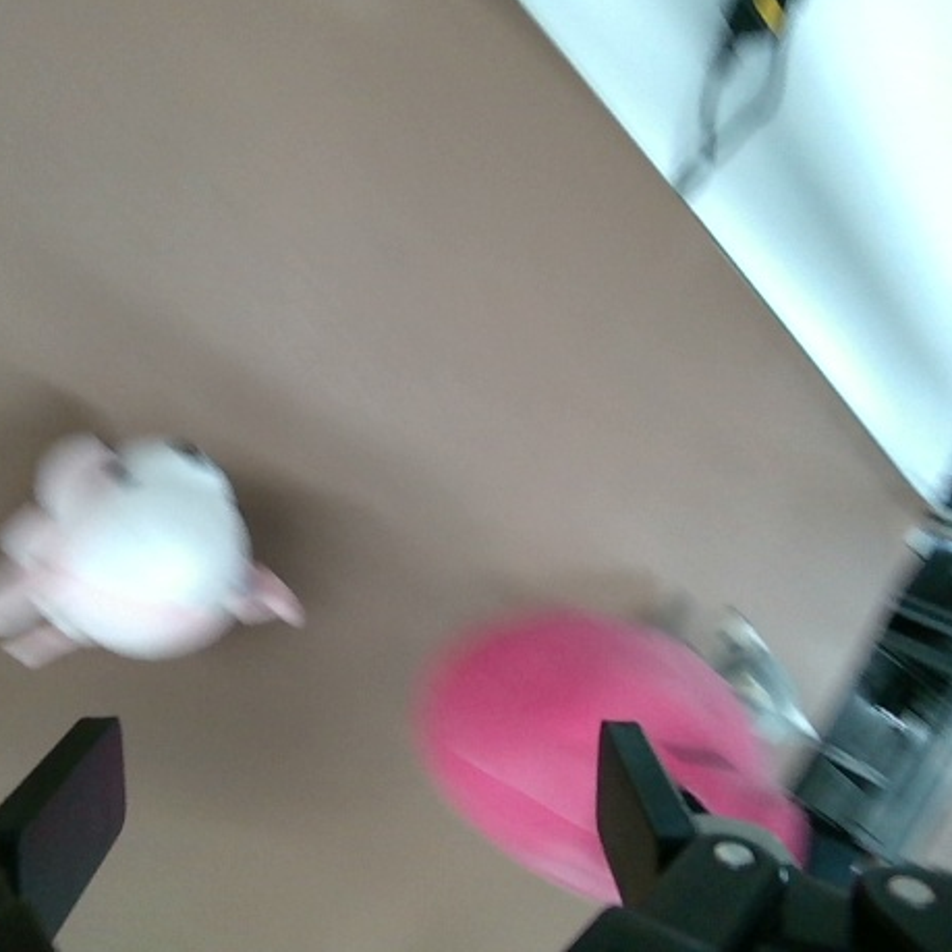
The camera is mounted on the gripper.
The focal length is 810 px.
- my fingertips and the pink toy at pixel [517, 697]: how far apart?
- 12.5 centimeters
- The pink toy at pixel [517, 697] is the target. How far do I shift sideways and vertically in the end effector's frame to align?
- right 4.7 centimeters, down 2.9 centimeters
